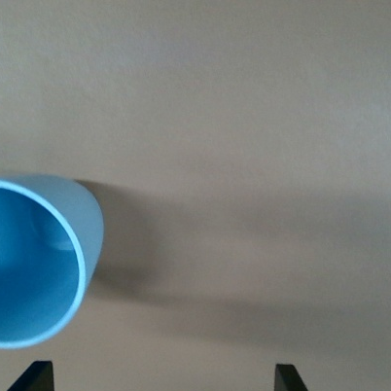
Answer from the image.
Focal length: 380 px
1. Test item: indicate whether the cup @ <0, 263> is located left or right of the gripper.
left
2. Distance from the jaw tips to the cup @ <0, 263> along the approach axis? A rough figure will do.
approx. 7 cm
